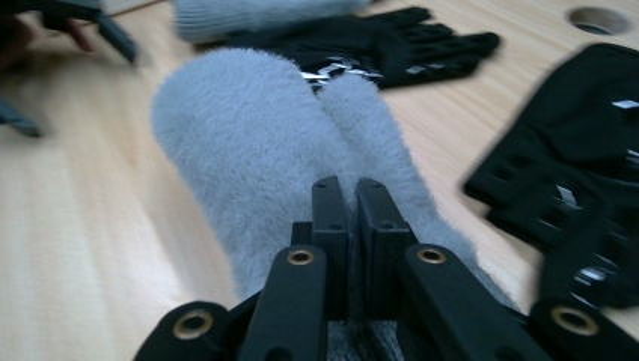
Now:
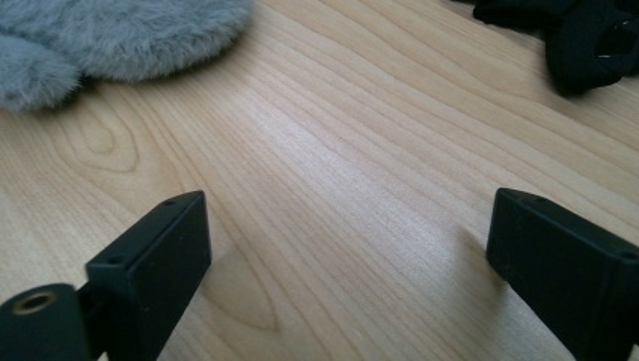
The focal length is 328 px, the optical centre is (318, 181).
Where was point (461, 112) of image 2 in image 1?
hidden
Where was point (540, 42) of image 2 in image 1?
[538, 254]
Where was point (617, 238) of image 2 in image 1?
on the gripper
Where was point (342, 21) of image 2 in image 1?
hidden
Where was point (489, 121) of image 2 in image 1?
hidden
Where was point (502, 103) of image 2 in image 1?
hidden
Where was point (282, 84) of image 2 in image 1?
hidden
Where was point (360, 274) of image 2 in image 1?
out of view
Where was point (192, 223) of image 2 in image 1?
on the gripper
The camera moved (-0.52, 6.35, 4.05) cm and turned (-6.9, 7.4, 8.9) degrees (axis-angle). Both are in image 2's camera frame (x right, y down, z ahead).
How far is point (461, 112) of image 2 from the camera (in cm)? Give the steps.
Match in image 1: hidden, so can't triangulate
Depth ~ 13.0 cm
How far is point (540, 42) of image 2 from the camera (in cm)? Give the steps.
Match in image 1: (538, 254)
Lens distortion: small
With the camera's turn undone = (538, 254) rotated by (6.9, -7.4, -8.9) degrees = (484, 181)
Parallax in y = 181 - 42 = 139 px
Pixels from centre = 181 - 181 = 0 px
Depth = (focal length * move down - pixels from centre * move ahead) / parallax = (328 * 6.35 - 0 * 4.05) / 139 = (2082.8 - 0) / 139 = 2082.8 / 139 = 15.0 cm
